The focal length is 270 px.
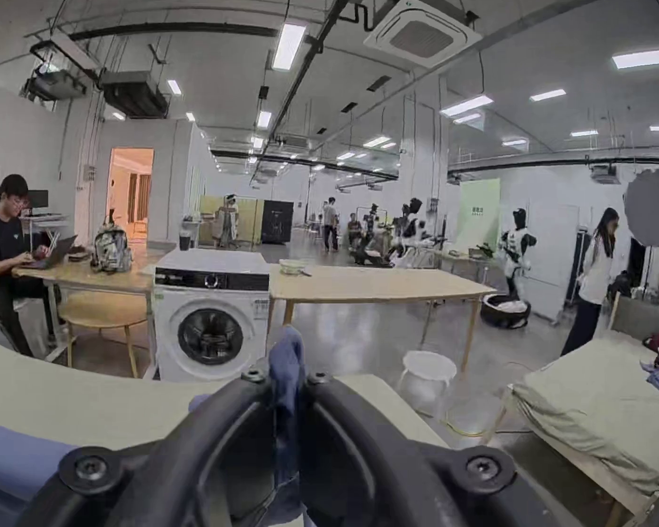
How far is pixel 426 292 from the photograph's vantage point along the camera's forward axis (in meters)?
1.713

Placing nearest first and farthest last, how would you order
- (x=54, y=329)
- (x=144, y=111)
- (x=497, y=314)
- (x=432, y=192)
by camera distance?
(x=54, y=329) < (x=497, y=314) < (x=144, y=111) < (x=432, y=192)

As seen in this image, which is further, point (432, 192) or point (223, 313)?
point (432, 192)

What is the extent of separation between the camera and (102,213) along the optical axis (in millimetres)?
4538

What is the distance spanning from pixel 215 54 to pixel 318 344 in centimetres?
681.6

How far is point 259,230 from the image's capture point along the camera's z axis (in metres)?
7.389

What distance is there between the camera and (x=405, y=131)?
6230 mm

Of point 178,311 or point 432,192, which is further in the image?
point 432,192

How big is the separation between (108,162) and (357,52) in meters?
6.386

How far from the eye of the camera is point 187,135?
498.4 centimetres

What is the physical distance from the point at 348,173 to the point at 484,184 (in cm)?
453.8

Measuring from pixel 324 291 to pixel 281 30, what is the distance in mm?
3144

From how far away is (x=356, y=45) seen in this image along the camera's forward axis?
4.717 m

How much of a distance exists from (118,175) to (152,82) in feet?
8.705

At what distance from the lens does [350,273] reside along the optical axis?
1.992m

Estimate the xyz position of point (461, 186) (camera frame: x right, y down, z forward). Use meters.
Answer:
(2.696, -1.465, 4.891)

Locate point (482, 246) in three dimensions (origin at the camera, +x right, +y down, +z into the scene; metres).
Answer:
(2.075, -0.196, 3.304)

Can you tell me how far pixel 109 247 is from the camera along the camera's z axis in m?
1.155

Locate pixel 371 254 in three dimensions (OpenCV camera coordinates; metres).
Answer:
(1.012, -0.215, 6.494)

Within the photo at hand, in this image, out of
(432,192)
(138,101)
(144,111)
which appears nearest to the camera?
(138,101)

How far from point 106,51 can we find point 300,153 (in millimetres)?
6233

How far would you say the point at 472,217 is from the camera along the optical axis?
451.9cm

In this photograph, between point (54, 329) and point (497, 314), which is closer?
point (54, 329)
